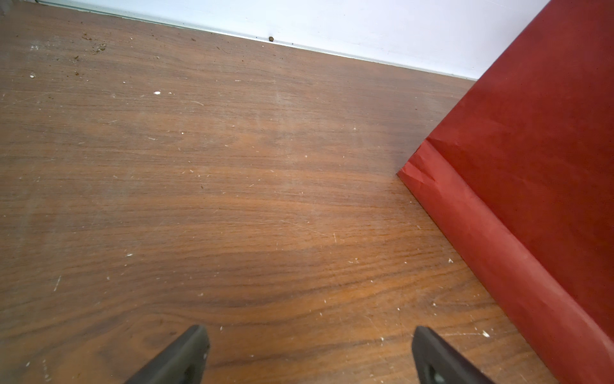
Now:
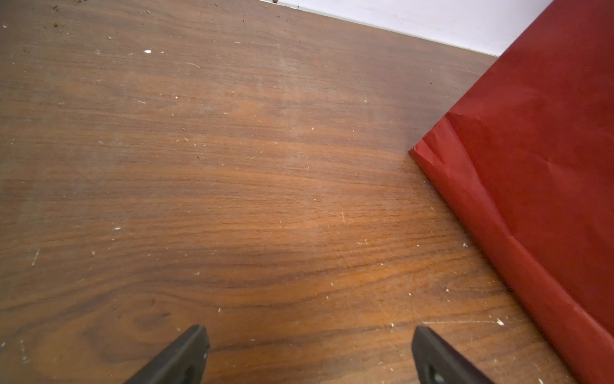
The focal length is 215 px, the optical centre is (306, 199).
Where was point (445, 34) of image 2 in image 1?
[428, 62]
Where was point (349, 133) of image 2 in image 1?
[339, 159]
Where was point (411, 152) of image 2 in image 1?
[398, 174]
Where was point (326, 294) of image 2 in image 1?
[319, 311]
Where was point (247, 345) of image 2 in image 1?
[246, 361]
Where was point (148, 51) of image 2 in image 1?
[157, 92]
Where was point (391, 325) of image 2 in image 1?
[381, 339]
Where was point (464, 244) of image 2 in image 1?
[450, 260]
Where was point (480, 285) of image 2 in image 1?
[465, 298]
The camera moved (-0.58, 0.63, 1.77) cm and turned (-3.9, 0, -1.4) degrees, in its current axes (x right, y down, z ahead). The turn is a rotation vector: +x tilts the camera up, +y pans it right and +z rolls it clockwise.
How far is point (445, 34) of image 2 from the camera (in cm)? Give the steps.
Same point in image 1: (428, 62)
Lens distortion: small, but non-square pixels can throw off triangulation
Depth ≈ 42.2 cm
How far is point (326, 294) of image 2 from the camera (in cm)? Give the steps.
Same point in image 1: (319, 311)
Lens distortion: small, but non-square pixels can throw off triangulation
Depth ≈ 15.4 cm
